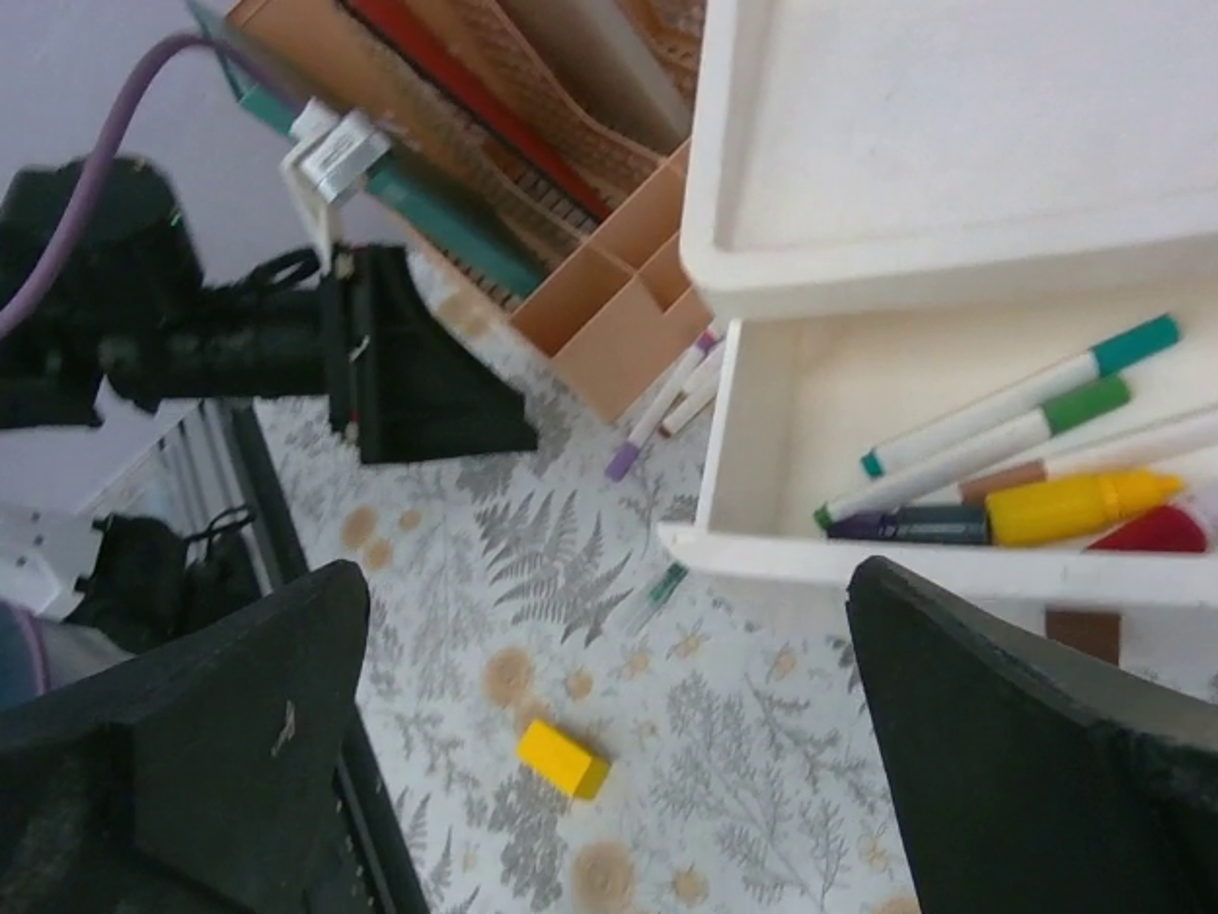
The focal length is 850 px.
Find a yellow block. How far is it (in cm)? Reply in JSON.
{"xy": [550, 751], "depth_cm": 50.5}
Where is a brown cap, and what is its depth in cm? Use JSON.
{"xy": [1020, 474], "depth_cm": 30.6}
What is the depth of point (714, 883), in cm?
45.3
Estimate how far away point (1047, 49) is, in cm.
30.0
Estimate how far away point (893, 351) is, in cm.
36.0
